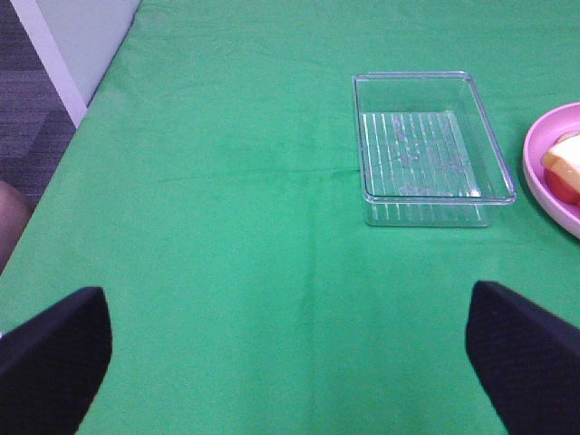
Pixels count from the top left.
Query: Compute the distance along the gripper's forward axis from the finger tips to the sandwich at (565, 163).
(A) 32.7cm
(B) 10.5cm
(C) 18.5cm
Result: (A) 32.7cm
Query: Q: lateral offset of the sandwich at (565, 163) from the end effector's fingertips.
(A) right by 28.1cm
(B) left by 28.1cm
Result: (A) right by 28.1cm
